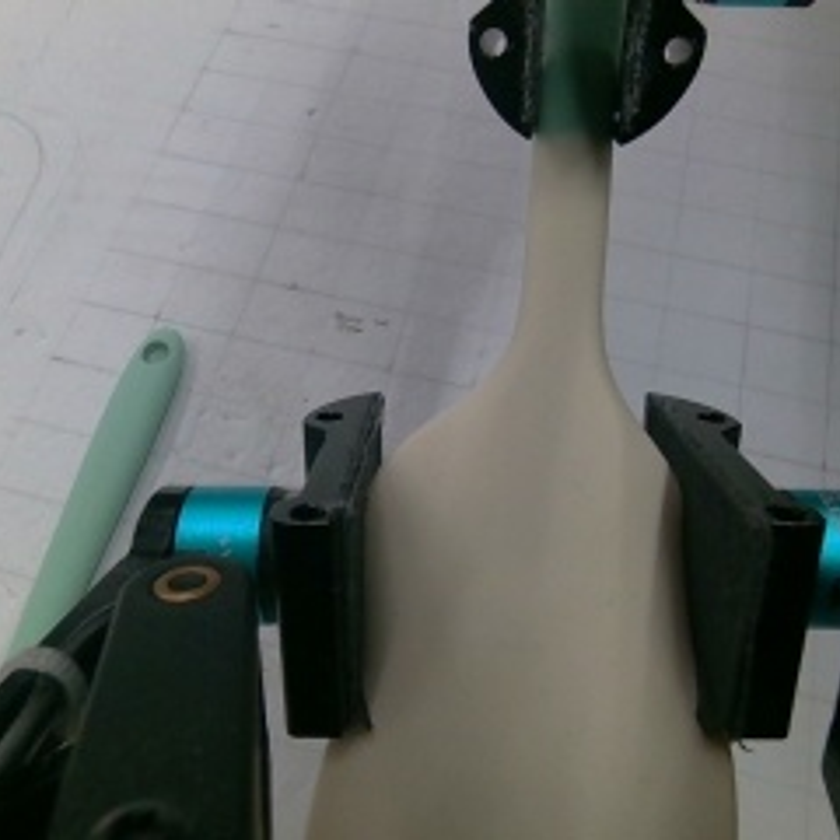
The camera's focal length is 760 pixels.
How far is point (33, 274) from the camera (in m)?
0.226
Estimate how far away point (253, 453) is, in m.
0.202
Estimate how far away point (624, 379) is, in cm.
20.9
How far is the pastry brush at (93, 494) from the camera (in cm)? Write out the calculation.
Real size ≈ 1.4 cm
Edges: (73, 485), (125, 508)
Size in the image = √((125 − 73)² + (508 − 485)²) = 57 px
Distance from the camera = focal length × real size / size in the image = 760 × 1.4 / 57 = 18.7 cm
